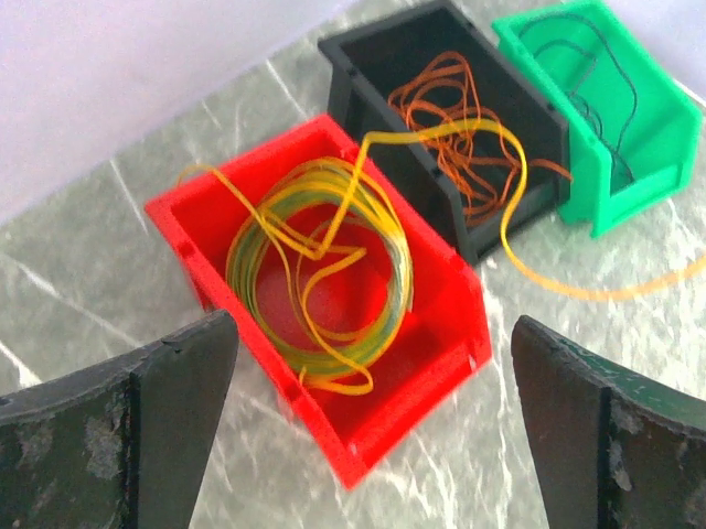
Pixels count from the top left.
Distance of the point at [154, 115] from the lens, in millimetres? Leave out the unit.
358

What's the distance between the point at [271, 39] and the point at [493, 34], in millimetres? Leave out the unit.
224

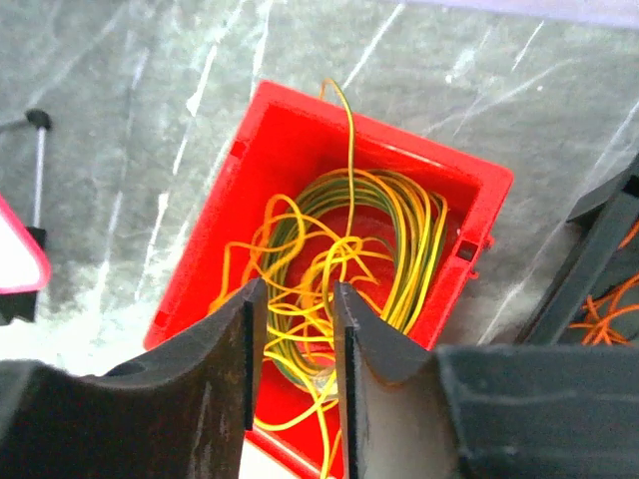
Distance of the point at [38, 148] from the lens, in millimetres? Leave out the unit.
342

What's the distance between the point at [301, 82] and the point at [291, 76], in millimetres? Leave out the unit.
9

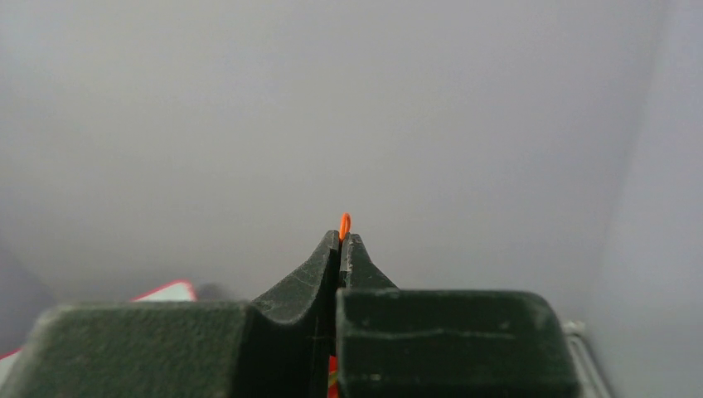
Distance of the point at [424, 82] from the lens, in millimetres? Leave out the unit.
516

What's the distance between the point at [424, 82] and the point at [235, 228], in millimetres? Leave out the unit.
438

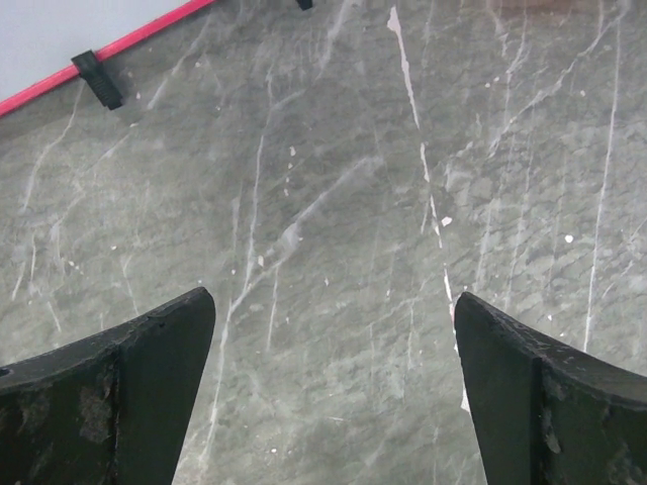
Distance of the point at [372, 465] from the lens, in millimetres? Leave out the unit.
310

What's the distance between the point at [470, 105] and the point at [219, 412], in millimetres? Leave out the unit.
300

